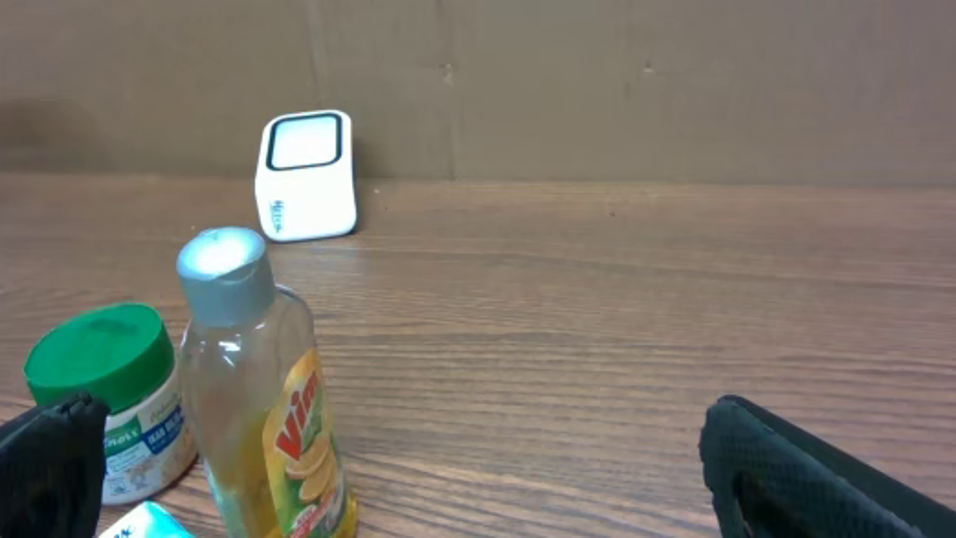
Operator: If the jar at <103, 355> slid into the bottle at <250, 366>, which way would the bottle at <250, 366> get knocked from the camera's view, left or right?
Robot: right
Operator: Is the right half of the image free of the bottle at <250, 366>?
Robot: yes
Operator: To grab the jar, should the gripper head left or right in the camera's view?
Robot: left
